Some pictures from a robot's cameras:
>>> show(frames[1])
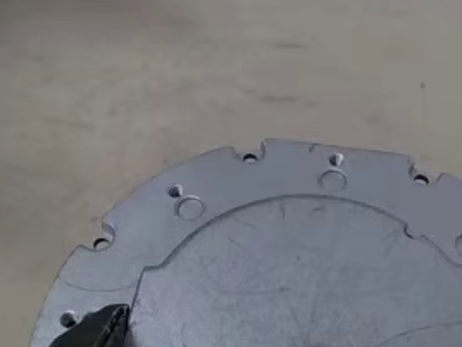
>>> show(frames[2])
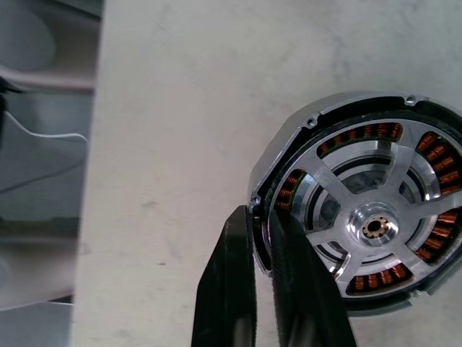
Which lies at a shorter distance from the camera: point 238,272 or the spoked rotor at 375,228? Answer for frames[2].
Between point 238,272 and the spoked rotor at 375,228, the lens is nearest to point 238,272.

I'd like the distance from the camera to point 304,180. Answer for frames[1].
Point 304,180 sits 113 millimetres from the camera.

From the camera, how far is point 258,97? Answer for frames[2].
The depth of point 258,97 is 141 millimetres.

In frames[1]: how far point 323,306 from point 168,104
Going straight from point 323,306 to point 168,104 covers 109 millimetres.

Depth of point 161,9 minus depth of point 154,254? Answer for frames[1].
Taking point 154,254 as the reference, point 161,9 is farther away by 117 millimetres.

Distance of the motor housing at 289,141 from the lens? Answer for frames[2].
From the lens, the motor housing at 289,141 is about 88 millimetres away.

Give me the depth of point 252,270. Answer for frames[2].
Seen from the camera, point 252,270 lies at a depth of 69 millimetres.

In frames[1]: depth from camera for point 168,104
The range from the camera to point 168,104 is 196 millimetres.

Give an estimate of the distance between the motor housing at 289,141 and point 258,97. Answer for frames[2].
distance from the motor housing at 289,141 to point 258,97 is roughly 60 millimetres

